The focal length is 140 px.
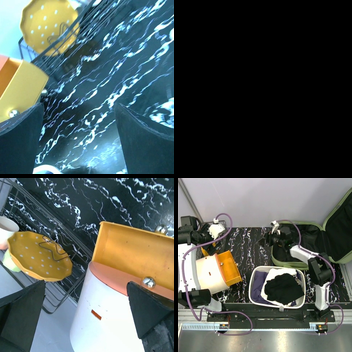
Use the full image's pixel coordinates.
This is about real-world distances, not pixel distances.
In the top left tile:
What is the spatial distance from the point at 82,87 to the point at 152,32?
0.233 meters

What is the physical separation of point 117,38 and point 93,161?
1.114 ft

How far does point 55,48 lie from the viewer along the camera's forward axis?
509mm

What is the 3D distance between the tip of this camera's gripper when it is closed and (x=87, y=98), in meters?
0.237

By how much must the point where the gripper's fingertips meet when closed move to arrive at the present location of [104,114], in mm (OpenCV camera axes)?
(51, 45, 191)

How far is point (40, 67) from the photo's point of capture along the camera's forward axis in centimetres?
57.0

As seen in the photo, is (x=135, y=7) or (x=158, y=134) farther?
(x=135, y=7)

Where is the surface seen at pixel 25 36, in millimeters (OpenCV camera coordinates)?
(-195, -163, 444)

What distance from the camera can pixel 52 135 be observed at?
39.0 cm

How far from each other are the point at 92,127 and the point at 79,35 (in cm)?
34.1

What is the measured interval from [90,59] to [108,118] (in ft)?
0.657

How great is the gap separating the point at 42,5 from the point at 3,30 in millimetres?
220

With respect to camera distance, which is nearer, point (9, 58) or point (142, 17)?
point (9, 58)

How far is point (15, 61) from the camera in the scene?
13.06 inches

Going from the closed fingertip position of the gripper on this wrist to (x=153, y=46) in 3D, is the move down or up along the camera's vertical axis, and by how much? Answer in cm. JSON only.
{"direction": "up", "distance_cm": 11.8}

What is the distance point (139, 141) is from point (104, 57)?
351 millimetres

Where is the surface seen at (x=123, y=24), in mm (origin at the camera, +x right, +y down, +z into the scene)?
(110, -193, 441)

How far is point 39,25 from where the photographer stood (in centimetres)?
45.3

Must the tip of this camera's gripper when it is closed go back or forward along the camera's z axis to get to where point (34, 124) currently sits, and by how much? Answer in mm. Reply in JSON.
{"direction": "back", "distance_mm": 34}

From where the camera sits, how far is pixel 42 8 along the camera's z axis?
426 mm

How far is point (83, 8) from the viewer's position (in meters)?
0.492

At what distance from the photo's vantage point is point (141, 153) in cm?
8.5

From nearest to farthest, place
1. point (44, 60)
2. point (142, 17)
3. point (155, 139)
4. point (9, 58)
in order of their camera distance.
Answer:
point (155, 139)
point (9, 58)
point (142, 17)
point (44, 60)

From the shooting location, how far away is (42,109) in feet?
0.475

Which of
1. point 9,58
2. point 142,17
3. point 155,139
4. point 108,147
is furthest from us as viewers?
point 142,17

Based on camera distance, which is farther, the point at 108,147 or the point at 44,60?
the point at 44,60

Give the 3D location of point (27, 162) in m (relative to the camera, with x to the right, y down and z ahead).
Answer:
(-0.044, 0.056, 0.102)
